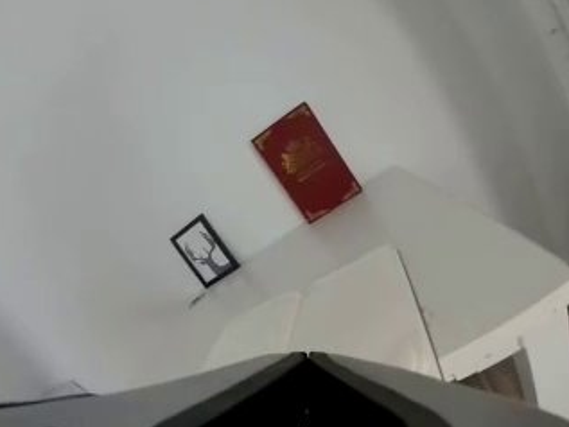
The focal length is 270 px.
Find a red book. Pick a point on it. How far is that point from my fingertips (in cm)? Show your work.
Where the fingertips would meet: at (296, 349), depth ≈ 10.7 cm
Red book: at (297, 148), depth ≈ 66.5 cm
Ahead = object depth - fingertip depth = 66.5 - 10.7 = 55.8 cm
Right of the fingertips ≈ -3.4 cm
Down from the fingertips ≈ -24.2 cm
Distance = √(ahead² + right² + down²) = √(55.8² + (-3.4)² + (-24.2)²) = 60.9 cm
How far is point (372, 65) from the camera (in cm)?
62.5
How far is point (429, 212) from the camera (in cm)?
37.7
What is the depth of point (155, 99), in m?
0.672
